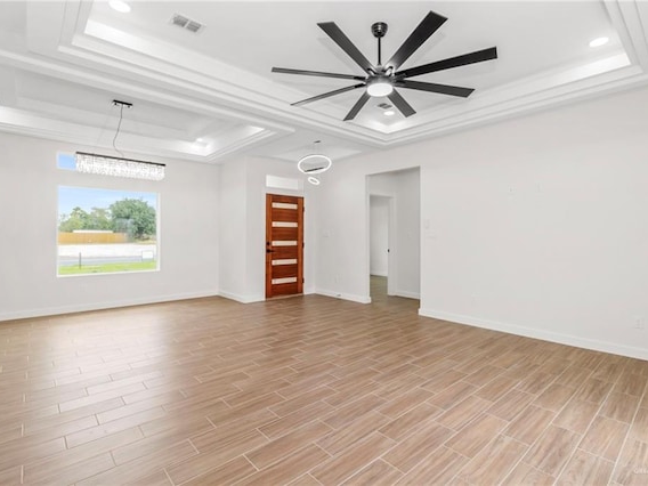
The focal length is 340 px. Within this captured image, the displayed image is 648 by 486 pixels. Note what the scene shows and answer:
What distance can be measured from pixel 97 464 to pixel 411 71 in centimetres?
363

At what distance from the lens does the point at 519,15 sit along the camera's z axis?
116 inches

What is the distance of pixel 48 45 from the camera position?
9.95 ft

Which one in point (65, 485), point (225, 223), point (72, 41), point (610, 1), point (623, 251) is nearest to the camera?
point (65, 485)

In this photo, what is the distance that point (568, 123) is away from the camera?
13.8 ft

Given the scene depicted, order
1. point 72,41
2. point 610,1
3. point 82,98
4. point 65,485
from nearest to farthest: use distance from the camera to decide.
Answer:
point 65,485, point 610,1, point 72,41, point 82,98

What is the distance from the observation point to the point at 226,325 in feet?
17.4

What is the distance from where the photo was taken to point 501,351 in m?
4.01

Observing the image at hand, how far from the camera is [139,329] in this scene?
5094mm

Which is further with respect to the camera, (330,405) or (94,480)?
(330,405)

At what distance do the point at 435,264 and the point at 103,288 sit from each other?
6.04m

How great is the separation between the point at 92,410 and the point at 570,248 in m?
5.29

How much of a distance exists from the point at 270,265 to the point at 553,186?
17.5 feet

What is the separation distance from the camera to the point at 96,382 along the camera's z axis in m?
3.29

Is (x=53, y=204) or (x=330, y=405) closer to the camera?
(x=330, y=405)

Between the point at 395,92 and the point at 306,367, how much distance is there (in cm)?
293

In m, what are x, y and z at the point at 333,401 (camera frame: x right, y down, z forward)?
(0.08, 1.33, 2.86)

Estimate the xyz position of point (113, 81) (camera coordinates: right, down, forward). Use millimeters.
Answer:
(-2223, -1708, 3682)

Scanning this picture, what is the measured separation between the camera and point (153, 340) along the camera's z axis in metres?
4.55

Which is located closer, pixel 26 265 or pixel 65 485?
pixel 65 485

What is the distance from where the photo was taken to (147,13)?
3.03 m

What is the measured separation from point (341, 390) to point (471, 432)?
3.64 ft

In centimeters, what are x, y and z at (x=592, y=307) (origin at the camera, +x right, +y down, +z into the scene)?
(326, 78, 404)
